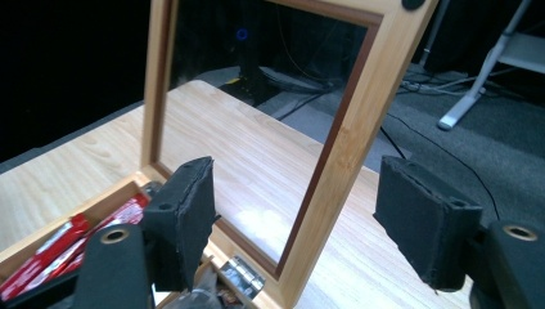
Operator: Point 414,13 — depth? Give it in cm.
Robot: 13.2 cm
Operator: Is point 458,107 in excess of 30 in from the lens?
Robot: yes
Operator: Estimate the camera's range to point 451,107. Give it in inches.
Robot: 63.4 in
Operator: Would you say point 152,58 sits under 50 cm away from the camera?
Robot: yes
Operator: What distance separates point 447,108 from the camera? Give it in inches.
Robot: 62.9 in
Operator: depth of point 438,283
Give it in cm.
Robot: 7.3 cm
